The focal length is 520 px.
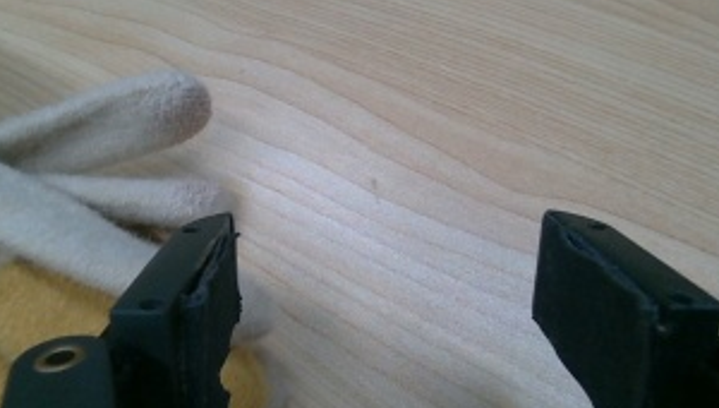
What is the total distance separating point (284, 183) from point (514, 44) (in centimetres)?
10.0

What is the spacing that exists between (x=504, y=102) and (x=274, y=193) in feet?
0.27

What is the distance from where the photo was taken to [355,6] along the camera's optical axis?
0.706 ft

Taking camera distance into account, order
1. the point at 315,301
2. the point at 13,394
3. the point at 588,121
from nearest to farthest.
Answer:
the point at 13,394
the point at 315,301
the point at 588,121

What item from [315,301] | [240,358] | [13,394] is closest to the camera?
[13,394]

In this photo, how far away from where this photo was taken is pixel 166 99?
143mm

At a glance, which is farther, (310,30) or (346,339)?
(310,30)

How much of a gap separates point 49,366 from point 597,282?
7.6 cm

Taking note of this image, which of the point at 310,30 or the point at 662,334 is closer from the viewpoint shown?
the point at 662,334

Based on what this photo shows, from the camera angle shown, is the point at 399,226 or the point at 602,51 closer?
the point at 399,226

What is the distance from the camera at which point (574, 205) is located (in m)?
0.15

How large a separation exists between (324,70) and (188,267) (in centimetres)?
13.2

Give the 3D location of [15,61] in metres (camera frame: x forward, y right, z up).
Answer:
(0.216, -0.146, 0.061)

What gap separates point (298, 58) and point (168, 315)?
0.15m

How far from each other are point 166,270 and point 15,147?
0.10 m

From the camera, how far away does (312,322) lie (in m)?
0.14

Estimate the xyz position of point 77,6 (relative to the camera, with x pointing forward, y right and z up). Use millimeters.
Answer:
(235, -130, 91)

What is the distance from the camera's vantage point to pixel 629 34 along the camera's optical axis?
0.19m

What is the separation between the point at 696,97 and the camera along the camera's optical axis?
17.2cm

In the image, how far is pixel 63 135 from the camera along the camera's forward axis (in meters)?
0.14

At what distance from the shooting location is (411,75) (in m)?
0.19

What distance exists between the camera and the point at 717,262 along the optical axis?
139mm

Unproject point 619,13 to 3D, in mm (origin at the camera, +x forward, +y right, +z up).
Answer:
(198, 97, 71)
